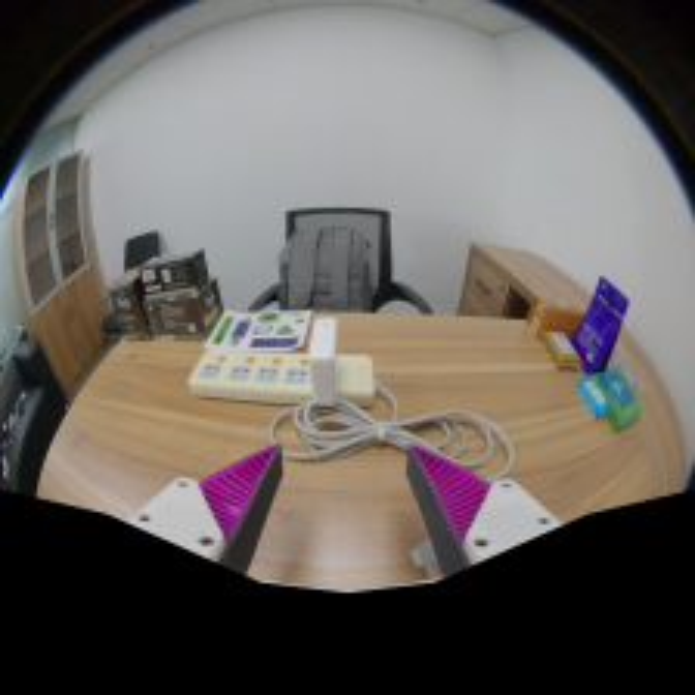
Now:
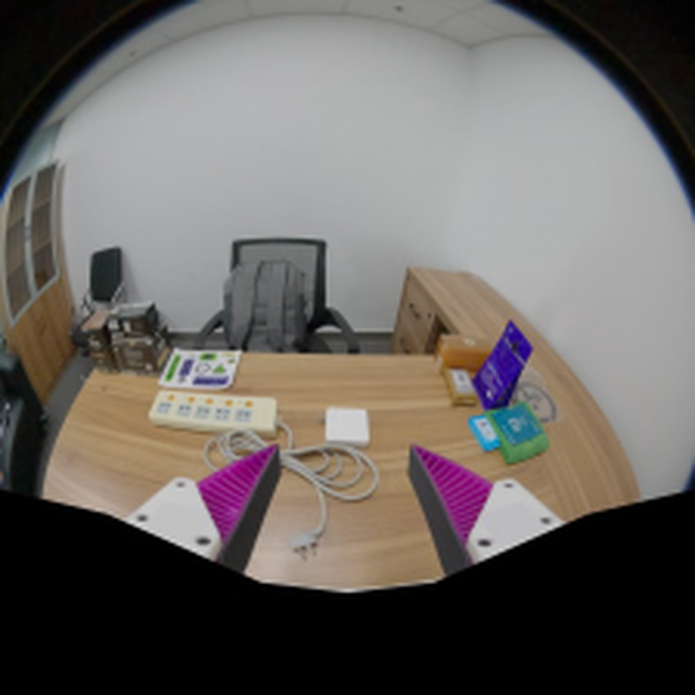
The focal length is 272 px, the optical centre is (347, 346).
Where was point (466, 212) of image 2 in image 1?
[520, 191]
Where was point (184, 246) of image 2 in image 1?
[229, 227]
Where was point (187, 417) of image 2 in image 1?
[245, 381]
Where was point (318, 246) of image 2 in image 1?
[380, 216]
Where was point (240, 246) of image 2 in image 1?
[296, 216]
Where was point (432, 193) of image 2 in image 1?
[485, 172]
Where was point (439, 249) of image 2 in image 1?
[495, 229]
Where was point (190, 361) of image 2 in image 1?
[246, 323]
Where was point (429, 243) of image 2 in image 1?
[486, 223]
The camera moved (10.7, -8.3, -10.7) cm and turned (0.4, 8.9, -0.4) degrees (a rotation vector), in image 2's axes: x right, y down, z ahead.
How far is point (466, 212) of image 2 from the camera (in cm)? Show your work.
Same point in image 1: (520, 191)
Lens distortion: too large to triangulate
Estimated depth ≈ 143.9 cm
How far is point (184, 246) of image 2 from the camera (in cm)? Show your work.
Same point in image 1: (229, 227)
Lens distortion: too large to triangulate
Estimated depth ≈ 138.6 cm
